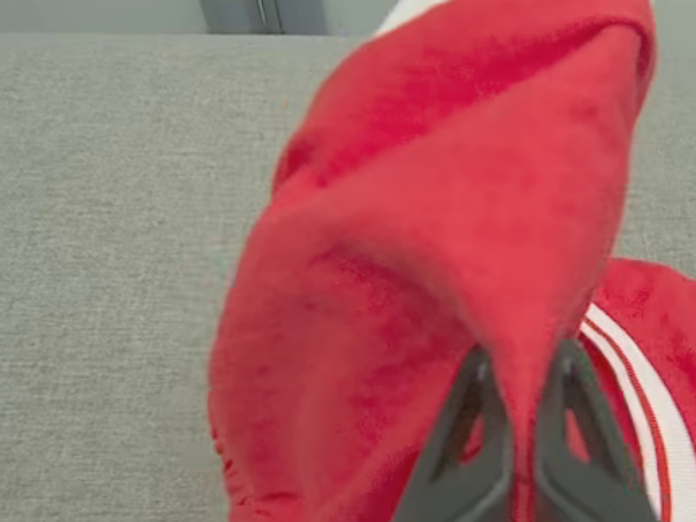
[INFO] spatial distance the spot at 556,29 to the spot at 5,429 (m): 0.226
[INFO] camera-to-spot at 320,25 distance (m): 0.727
[INFO] camera range to the spot at 162,317 (m): 0.289
[INFO] the spot at 162,317 ↔ the spot at 320,25 distance (m): 0.496
[INFO] estimated depth of the spot at 682,113 (m): 0.340
[INFO] distance from camera to the spot at 5,429 (m): 0.269
[INFO] nearer of the spot at 683,189 and the spot at 383,99: spot at 383,99
